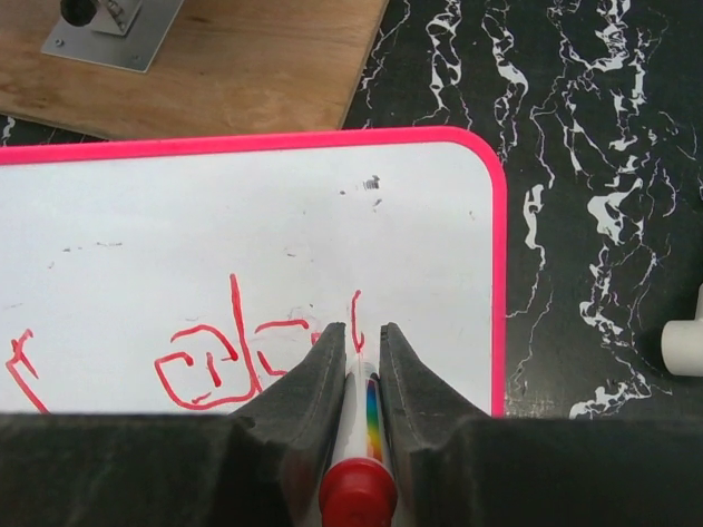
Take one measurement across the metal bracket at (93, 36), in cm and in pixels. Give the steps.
Real size ≈ 10.2 cm
Edges: (49, 36), (164, 36)
Apparent size = 164 - 49 = 115 px
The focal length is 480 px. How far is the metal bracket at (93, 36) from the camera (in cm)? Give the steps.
Distance = focal length × real size / apparent size = 480 × 10.2 / 115 = 42.6 cm
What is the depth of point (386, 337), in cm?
12.8
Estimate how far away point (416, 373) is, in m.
0.100
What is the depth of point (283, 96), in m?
0.382
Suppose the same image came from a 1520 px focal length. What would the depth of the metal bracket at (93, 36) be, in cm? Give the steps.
Distance = focal length × real size / apparent size = 1520 × 10.2 / 115 = 134.8 cm
